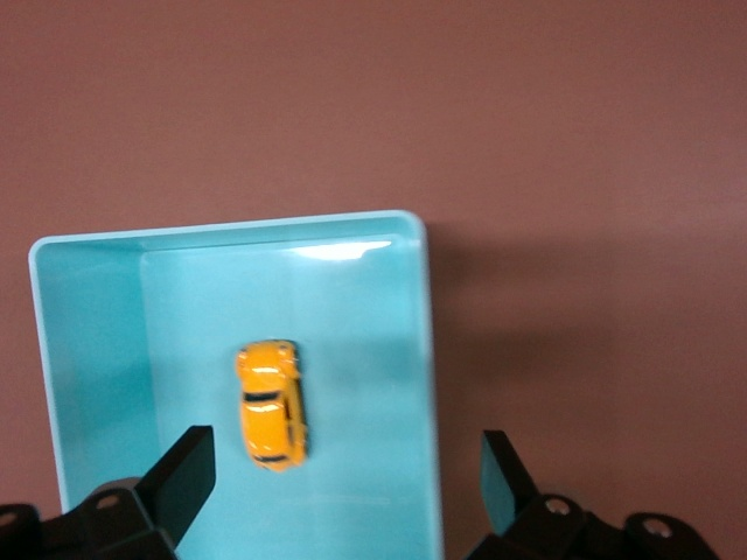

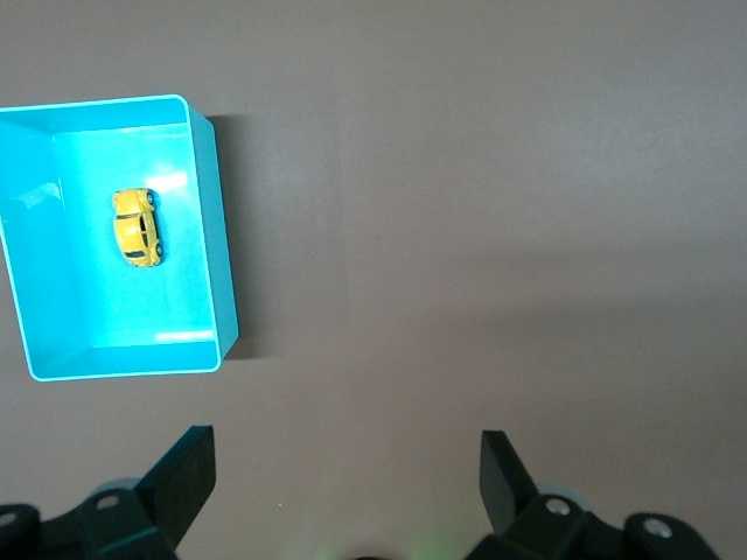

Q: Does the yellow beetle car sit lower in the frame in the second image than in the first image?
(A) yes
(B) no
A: B
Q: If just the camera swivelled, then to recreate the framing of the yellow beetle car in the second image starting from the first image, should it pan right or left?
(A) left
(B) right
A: B
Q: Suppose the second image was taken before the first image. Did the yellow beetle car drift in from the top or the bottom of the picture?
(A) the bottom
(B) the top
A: B
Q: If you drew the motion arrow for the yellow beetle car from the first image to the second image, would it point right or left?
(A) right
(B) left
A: B
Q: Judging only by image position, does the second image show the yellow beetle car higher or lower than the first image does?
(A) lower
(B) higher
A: B
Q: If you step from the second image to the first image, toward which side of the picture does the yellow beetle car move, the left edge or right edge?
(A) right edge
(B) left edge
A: A
